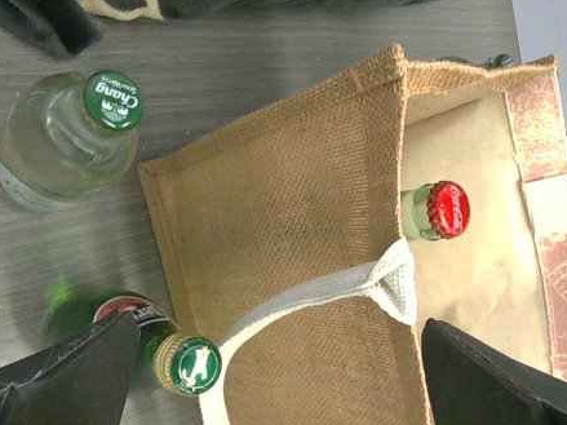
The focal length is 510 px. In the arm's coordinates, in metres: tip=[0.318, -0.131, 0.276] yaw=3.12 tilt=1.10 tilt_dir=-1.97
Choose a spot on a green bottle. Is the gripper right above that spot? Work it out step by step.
Green bottle: pixel (186, 363)
Going straight down, the gripper lands at: (64, 313)
Offset right in the picture ~ 0.009 m
Offset up in the picture ~ -0.019 m
Picture right, in the arm's axes = (cos(yaw), sin(yaw)) = (cos(3.12), sin(3.12)) = (-1.000, 0.022)
Picture up, in the arm's axes = (-sin(yaw), cos(yaw)) = (-0.022, -1.000)
Move = offset right * picture right + offset up * picture up = 0.009 * (-1.000, 0.022) + (-0.019) * (-0.022, -1.000) = (-0.009, 0.019) m
New position = tip + move = (0.318, -0.131) + (-0.009, 0.019) = (0.309, -0.112) m
Length of the move = sqrt((-0.009)**2 + 0.019**2) = 0.021 m
Lined up (within 0.02 m)? 0.021 >= 0.02, so no
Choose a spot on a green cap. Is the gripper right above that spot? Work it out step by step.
Green cap: pixel (114, 105)
Going straight down, the gripper lands at: (64, 313)
Offset right in the picture ~ -0.022 m, ignoring height (the point only appears right of the landing spot because of the viewpoint)
Offset up in the picture ~ 0.093 m
Picture right, in the arm's axes = (cos(yaw), sin(yaw)) = (cos(3.12), sin(3.12)) = (-1.000, 0.022)
Picture up, in the arm's axes = (-sin(yaw), cos(yaw)) = (-0.022, -1.000)
Move = offset right * picture right + offset up * picture up = -0.022 * (-1.000, 0.022) + 0.093 * (-0.022, -1.000) = (0.020, -0.093) m
New position = tip + move = (0.318, -0.131) + (0.020, -0.093) = (0.338, -0.224) m
Length of the move = sqrt(0.020**2 + (-0.093)**2) = 0.095 m
Lined up (within 0.02 m)? 0.095 >= 0.02, so no
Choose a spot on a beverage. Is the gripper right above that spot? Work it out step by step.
Beverage: pixel (66, 144)
Going straight down, the gripper lands at: (64, 313)
Offset right in the picture ~ -0.034 m
Offset up in the picture ~ 0.081 m
Picture right, in the arm's axes = (cos(yaw), sin(yaw)) = (cos(3.12), sin(3.12)) = (-1.000, 0.022)
Picture up, in the arm's axes = (-sin(yaw), cos(yaw)) = (-0.022, -1.000)
Move = offset right * picture right + offset up * picture up = -0.034 * (-1.000, 0.022) + 0.081 * (-0.022, -1.000) = (0.032, -0.082) m
New position = tip + move = (0.318, -0.131) + (0.032, -0.082) = (0.350, -0.213) m
Length of the move = sqrt(0.032**2 + (-0.082)**2) = 0.088 m
Lined up (within 0.02 m)? 0.088 >= 0.02, so no
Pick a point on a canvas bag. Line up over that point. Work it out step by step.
Canvas bag: pixel (275, 204)
Going straight down, the gripper lands at: (64, 313)
Offset right in the picture ~ 0.078 m
Offset up in the picture ~ 0.065 m
Picture right, in the arm's axes = (cos(yaw), sin(yaw)) = (cos(3.12), sin(3.12)) = (-1.000, 0.022)
Picture up, in the arm's axes = (-sin(yaw), cos(yaw)) = (-0.022, -1.000)
Move = offset right * picture right + offset up * picture up = 0.078 * (-1.000, 0.022) + 0.065 * (-0.022, -1.000) = (-0.079, -0.063) m
New position = tip + move = (0.318, -0.131) + (-0.079, -0.063) = (0.239, -0.194) m
Length of the move = sqrt((-0.079)**2 + (-0.063)**2) = 0.101 m
Lined up before the move (within 0.02 m)? 0.101 >= 0.02, so no
